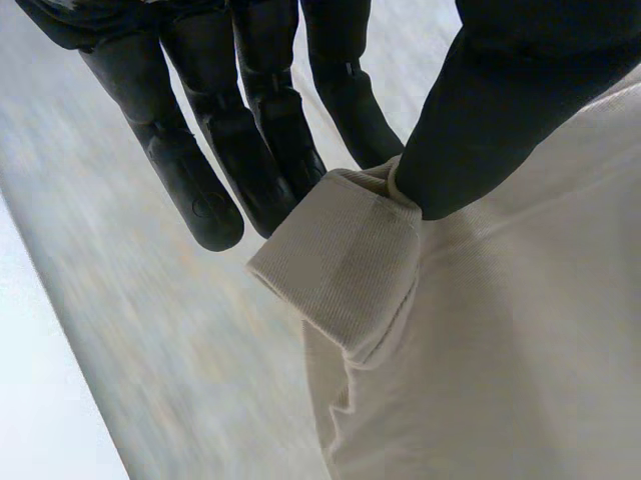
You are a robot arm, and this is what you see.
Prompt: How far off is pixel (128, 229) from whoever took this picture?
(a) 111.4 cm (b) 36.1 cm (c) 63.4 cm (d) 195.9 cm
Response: (c)

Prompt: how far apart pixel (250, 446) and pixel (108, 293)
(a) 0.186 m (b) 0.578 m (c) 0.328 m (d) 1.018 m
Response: (c)

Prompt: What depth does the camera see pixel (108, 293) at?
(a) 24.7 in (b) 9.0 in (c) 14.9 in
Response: (a)

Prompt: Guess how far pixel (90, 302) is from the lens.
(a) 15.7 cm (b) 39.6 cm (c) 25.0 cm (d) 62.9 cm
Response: (d)

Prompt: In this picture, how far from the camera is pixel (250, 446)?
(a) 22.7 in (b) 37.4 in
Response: (a)

